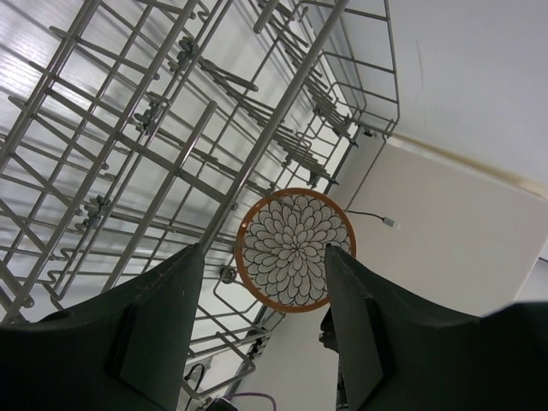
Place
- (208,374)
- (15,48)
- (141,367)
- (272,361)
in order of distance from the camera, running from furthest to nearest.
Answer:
(272,361) → (208,374) → (15,48) → (141,367)

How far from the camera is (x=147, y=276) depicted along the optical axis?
102mm

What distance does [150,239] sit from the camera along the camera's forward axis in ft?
1.468

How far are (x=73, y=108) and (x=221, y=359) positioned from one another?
2.642 feet

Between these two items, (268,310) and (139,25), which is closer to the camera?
(139,25)

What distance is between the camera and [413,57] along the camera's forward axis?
62.4 cm

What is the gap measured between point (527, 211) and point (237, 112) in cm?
85.9

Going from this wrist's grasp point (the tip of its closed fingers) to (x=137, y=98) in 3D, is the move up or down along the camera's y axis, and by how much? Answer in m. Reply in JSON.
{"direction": "up", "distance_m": 0.077}

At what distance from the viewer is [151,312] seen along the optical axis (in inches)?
3.39

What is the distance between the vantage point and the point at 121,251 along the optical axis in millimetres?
423

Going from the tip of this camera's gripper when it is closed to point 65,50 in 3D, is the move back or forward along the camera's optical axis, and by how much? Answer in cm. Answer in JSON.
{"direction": "forward", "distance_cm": 6.5}

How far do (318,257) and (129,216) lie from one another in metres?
0.281

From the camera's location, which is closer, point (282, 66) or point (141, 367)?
point (141, 367)

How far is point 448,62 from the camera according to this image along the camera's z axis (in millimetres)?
589

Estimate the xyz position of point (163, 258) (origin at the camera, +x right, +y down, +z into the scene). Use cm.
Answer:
(-16.5, 7.6, 48.5)

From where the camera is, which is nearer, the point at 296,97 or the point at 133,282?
the point at 133,282

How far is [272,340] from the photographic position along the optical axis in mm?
1130

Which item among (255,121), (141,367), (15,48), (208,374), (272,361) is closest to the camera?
(141,367)

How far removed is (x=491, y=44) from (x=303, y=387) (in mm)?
1014

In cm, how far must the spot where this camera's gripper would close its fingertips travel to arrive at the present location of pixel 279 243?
39.3

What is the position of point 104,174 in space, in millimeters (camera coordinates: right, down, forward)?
(-176, -32, 340)

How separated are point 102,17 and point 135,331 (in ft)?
1.046

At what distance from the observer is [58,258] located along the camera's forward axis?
0.323 meters

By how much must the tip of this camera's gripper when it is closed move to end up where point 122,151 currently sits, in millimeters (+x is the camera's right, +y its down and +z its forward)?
(-143, -71, 173)

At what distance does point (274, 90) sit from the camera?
530mm

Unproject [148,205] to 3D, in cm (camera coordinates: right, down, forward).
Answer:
(-16.0, 0.0, 41.6)

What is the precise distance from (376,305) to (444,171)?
105.5cm
